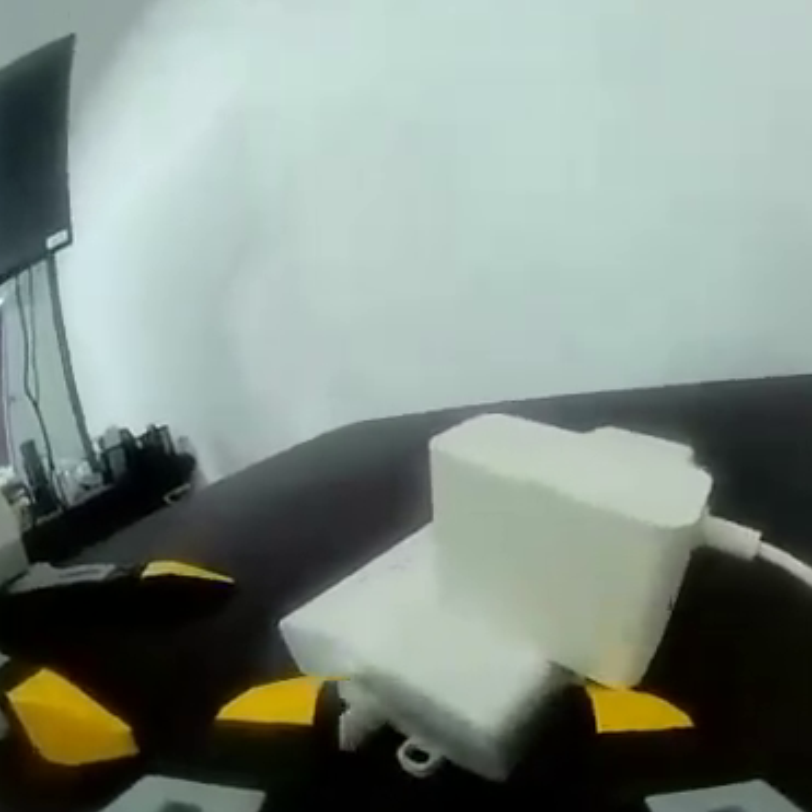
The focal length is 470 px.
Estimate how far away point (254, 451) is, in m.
1.048
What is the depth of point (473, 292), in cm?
64.2
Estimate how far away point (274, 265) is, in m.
0.807
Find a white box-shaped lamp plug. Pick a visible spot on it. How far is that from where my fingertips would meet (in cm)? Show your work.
Where the fingertips would meet: at (495, 665), depth ≈ 12.8 cm
White box-shaped lamp plug: at (565, 530), depth ≈ 9.2 cm
Ahead = object depth − fingertip depth = 9.2 − 12.8 = -3.6 cm
Right of the fingertips ≈ 1.1 cm
Down from the fingertips ≈ -4.4 cm
Distance = √(ahead² + right² + down²) = √((-3.6)² + 1.1² + (-4.4)²) = 5.8 cm
